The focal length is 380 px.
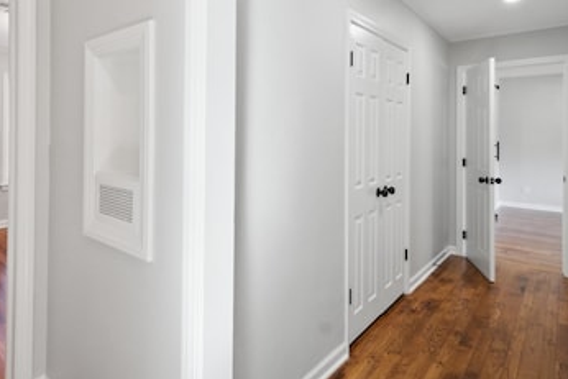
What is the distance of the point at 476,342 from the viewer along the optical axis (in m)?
3.10

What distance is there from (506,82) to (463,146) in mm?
4692

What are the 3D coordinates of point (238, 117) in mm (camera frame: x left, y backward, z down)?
(204, -1571, -311)

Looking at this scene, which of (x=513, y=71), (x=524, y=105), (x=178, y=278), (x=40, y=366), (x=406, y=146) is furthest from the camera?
(x=524, y=105)

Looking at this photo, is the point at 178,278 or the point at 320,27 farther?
the point at 320,27

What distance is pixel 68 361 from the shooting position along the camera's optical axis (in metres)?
1.75

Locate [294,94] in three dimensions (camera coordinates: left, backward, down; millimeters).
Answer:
(-33, -1938, -495)

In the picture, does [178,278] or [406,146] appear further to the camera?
[406,146]

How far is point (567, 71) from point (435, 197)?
1.87 metres

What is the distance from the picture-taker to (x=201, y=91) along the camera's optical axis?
3.66 feet

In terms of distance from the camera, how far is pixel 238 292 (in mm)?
1695

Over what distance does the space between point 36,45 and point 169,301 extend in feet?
4.64

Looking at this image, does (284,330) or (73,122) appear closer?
(73,122)

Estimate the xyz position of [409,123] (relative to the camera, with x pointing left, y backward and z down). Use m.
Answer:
(-1.00, -3.54, -0.60)

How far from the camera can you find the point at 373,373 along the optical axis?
2.58 metres

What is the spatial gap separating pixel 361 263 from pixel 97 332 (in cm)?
182

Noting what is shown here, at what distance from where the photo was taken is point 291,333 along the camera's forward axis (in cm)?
209

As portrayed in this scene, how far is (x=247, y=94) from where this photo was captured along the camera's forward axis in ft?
5.25

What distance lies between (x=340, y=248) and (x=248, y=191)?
1.04 metres

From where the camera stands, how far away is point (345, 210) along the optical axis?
8.31 ft

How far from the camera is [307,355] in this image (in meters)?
2.27

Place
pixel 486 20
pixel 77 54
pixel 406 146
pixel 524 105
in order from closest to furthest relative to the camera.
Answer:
pixel 77 54, pixel 406 146, pixel 486 20, pixel 524 105

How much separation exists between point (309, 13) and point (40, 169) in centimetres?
165
